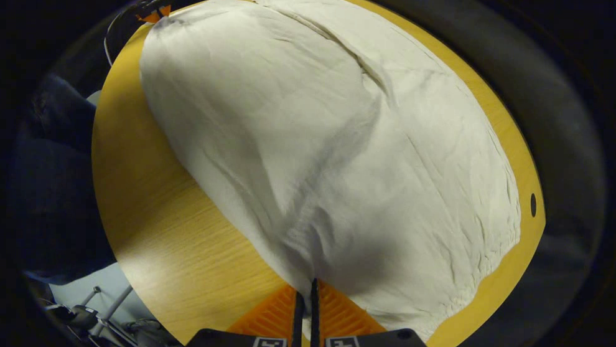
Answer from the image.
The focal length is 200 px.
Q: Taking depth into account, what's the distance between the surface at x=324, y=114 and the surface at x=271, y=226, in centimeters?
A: Around 9.9 centimeters.
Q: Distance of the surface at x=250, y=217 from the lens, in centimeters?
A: It's 12.2 centimeters away.
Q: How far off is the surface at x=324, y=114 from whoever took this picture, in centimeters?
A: It's about 14.5 centimeters away.
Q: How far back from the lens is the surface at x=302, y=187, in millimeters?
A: Its depth is about 130 millimeters.
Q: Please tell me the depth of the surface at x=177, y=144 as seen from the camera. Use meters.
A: Approximately 0.129 meters.
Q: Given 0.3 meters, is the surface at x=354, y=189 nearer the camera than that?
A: yes
